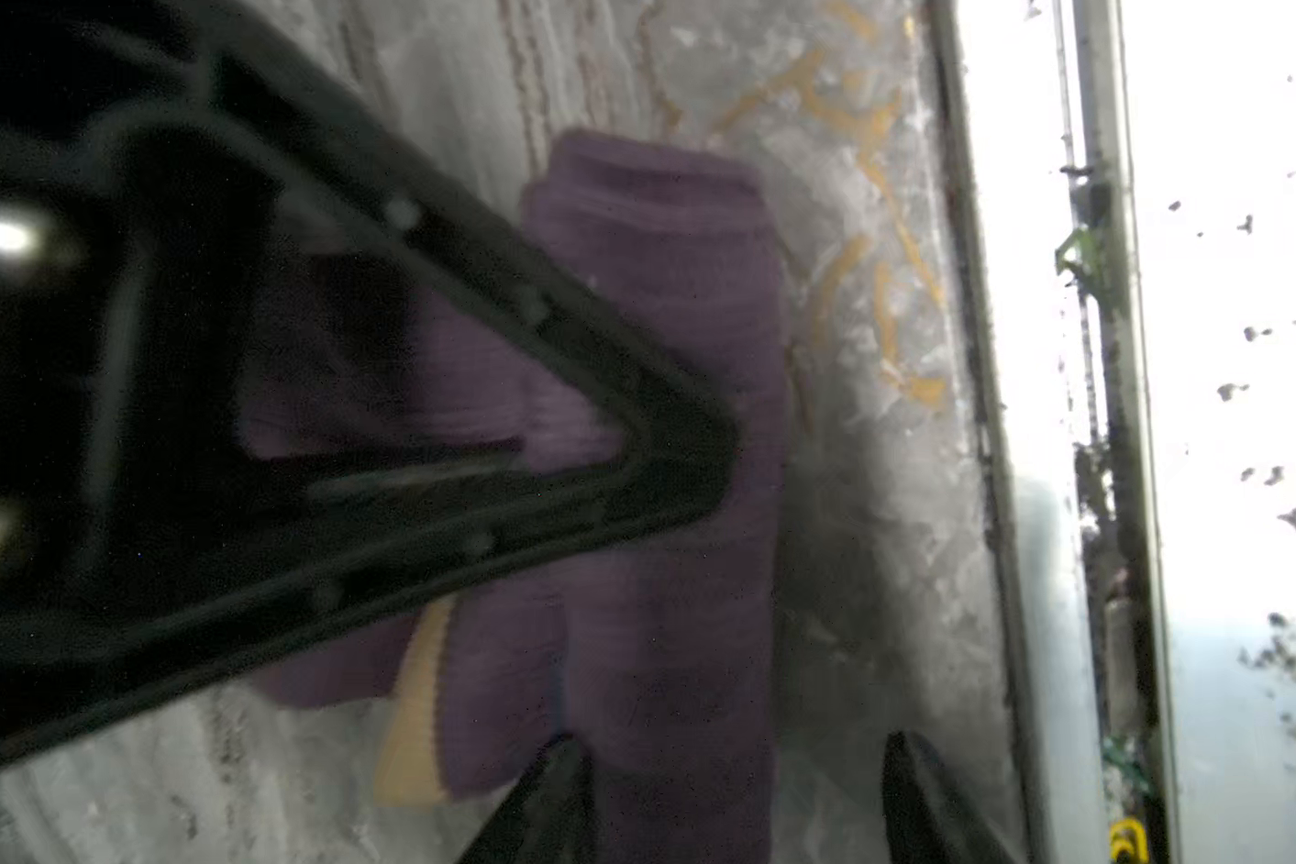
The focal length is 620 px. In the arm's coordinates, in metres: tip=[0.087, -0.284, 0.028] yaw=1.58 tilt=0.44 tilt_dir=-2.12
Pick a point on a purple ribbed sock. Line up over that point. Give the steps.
Purple ribbed sock: pixel (682, 639)
Where the gripper would land: (736, 781)
Offset right in the image ~ -0.006 m
Offset up in the image ~ 0.024 m
Image right, in the arm's axes = (cos(yaw), sin(yaw)) = (cos(1.58), sin(1.58)) = (-0.009, 1.000)
Image up, in the arm's axes = (-sin(yaw), cos(yaw)) = (-1.000, -0.009)
Move = offset right * image right + offset up * image up = -0.006 * (-0.009, 1.000) + 0.024 * (-1.000, -0.009) = (-0.024, -0.006) m
Goal = tip + move = (0.087, -0.284) + (-0.024, -0.006) = (0.063, -0.290) m
Distance to move = sqrt((-0.024)**2 + (-0.006)**2) = 0.025 m
Lined up already (within 0.02 m)? 0.025 >= 0.02, so no
